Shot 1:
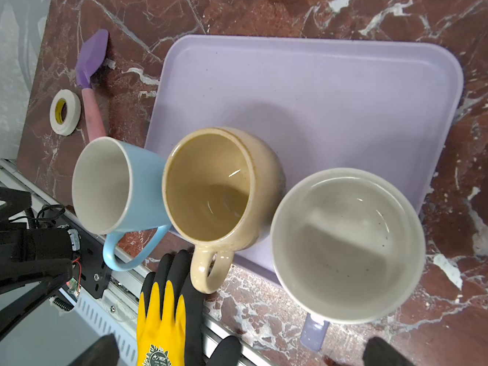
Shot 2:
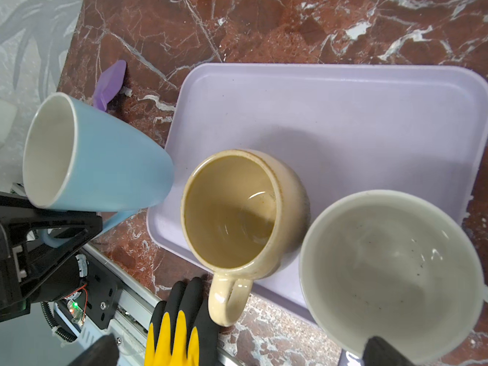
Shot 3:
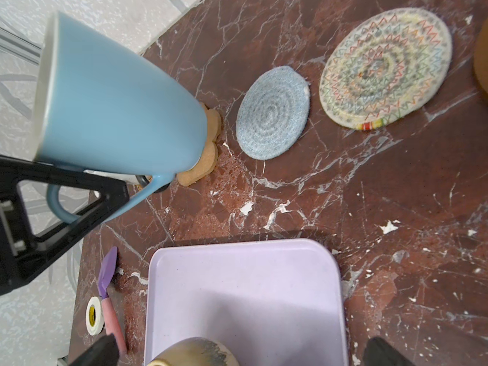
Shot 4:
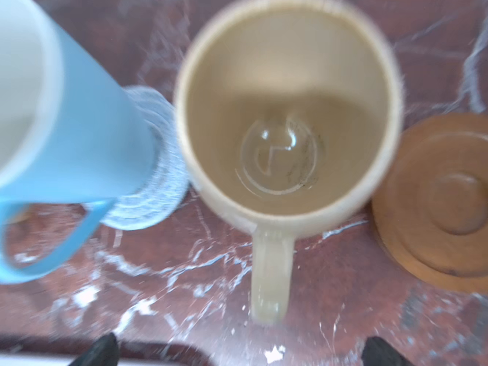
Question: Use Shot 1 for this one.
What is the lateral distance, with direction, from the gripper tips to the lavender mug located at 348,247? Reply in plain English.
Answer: 10.1 cm right to line up with the lavender mug located at 348,247.

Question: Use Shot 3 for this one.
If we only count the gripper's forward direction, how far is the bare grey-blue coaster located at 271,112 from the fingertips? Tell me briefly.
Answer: 25.8 cm or so.

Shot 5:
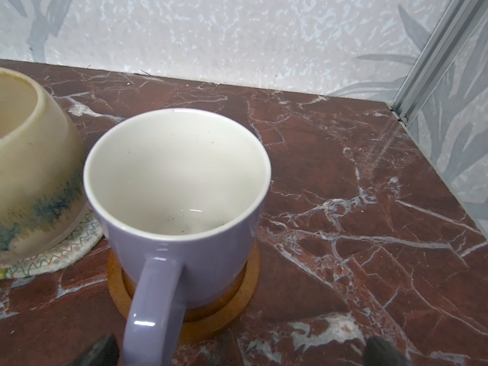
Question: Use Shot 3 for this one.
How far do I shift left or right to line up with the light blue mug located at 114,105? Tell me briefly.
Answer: 6.8 cm left, roughly.

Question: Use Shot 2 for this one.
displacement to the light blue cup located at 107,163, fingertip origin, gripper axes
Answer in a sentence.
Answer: That's 9.6 cm left, 2.9 cm up and 12.2 cm forward.

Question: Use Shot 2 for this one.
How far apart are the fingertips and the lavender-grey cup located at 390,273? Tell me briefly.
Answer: Estimated at 16.4 cm.

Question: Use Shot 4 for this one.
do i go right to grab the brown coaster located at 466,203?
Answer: yes

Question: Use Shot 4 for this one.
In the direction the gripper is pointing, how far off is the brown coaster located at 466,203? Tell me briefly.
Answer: 8.5 cm ahead.

